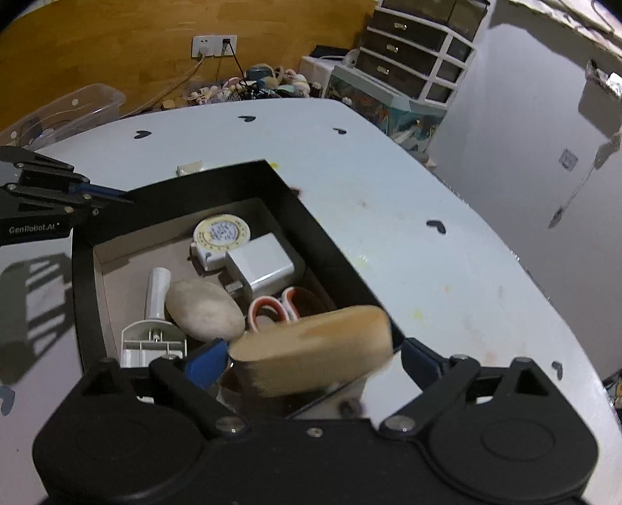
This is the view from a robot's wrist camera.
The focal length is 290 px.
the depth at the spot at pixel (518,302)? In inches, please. 12.2 in.
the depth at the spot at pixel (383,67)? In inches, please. 31.0 in.
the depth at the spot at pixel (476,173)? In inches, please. 34.8 in.
